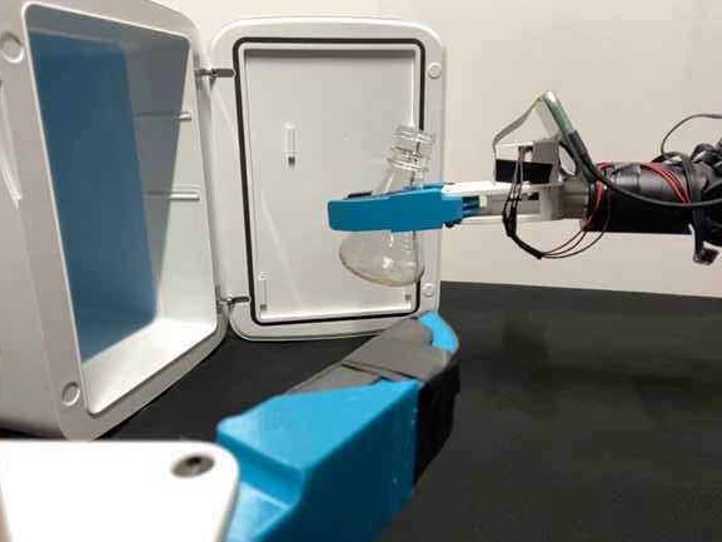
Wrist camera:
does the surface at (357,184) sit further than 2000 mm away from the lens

No.

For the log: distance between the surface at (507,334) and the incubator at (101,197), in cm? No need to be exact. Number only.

50

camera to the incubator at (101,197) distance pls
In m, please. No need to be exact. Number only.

0.63

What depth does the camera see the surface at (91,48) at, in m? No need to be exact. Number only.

0.56

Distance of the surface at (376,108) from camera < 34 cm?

No.

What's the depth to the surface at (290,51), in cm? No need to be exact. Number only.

59

